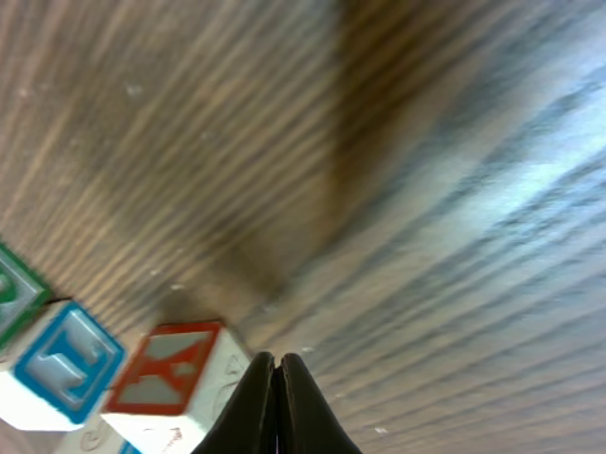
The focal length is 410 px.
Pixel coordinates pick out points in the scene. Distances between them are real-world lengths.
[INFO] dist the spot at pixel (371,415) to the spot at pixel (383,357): 3.1 cm
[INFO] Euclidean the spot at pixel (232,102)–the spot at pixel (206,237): 3.7 cm
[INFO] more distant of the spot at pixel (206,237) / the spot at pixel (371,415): the spot at pixel (371,415)
